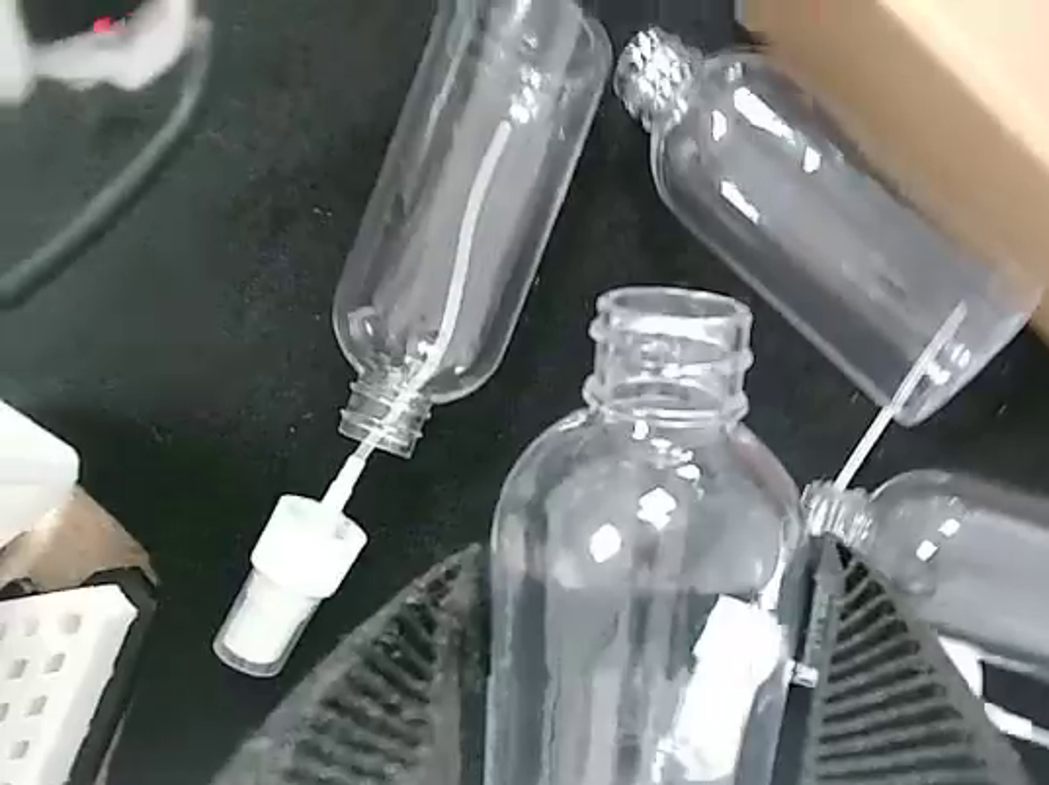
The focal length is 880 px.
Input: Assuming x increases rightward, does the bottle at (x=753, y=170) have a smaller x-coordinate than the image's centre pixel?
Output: No
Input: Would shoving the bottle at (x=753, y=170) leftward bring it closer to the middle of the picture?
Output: Yes
